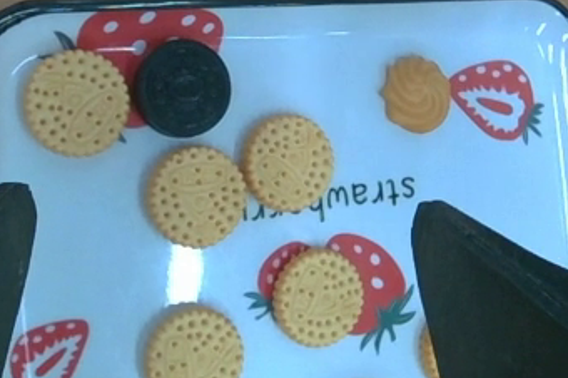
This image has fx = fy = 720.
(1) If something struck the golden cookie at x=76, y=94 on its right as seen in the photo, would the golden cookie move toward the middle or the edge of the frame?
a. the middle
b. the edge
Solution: b
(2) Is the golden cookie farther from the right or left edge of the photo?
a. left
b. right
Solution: b
